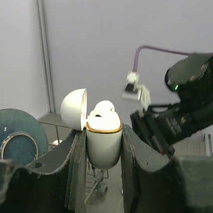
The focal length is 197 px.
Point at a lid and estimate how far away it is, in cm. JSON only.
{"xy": [73, 109], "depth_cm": 11.3}
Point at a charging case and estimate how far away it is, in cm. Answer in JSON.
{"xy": [104, 148], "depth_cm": 11.5}
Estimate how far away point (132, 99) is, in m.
0.363
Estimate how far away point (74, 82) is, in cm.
91.2
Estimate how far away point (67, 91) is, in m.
0.946
